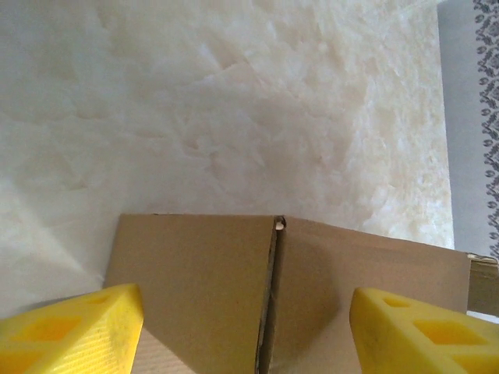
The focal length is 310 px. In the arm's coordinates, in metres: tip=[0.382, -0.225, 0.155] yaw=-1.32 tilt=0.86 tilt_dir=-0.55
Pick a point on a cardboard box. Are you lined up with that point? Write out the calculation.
Cardboard box: pixel (246, 294)
Spot straight below the gripper: (246, 301)
Offset right in the picture ≈ -0.001 m
Offset up in the picture ≈ 0.002 m
Picture right, in the arm's axes = (cos(yaw), sin(yaw)) = (cos(-1.32), sin(-1.32)) = (0.248, -0.969)
Picture up, in the arm's axes = (-sin(yaw), cos(yaw)) = (0.969, 0.248)
Move = offset right · picture right + offset up · picture up = -0.001 · (0.248, -0.969) + 0.002 · (0.969, 0.248) = (0.002, 0.001) m
New position = tip + move = (0.382, -0.225) + (0.002, 0.001) = (0.384, -0.224) m
Distance to move = √(0.002² + 0.001²) = 0.002 m
Lined up (within 0.02 m)? 0.002 < 0.02, so yes
